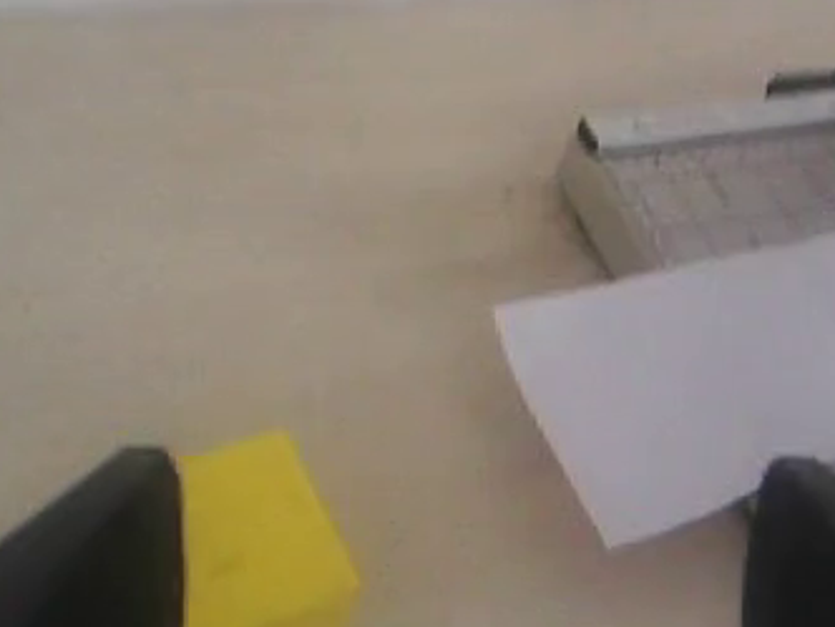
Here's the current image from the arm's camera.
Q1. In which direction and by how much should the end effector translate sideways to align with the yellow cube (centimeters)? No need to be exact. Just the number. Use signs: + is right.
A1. -6

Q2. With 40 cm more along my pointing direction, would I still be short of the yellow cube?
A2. no

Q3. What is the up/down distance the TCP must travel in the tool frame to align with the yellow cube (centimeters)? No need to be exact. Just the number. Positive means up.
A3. -15

